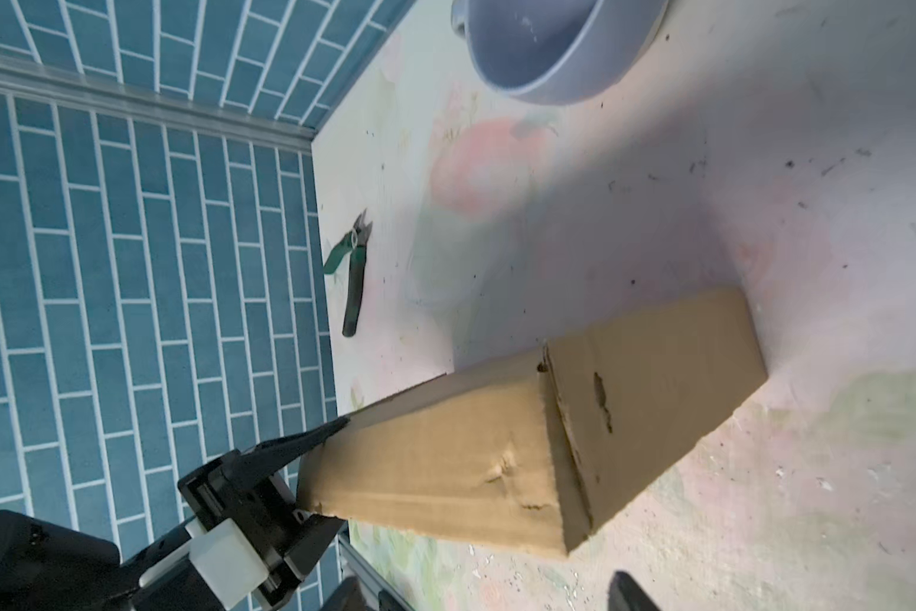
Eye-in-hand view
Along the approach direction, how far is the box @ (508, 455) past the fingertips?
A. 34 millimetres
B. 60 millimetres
A. 34 millimetres
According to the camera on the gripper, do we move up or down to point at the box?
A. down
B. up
B. up
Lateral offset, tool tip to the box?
right: 9 millimetres
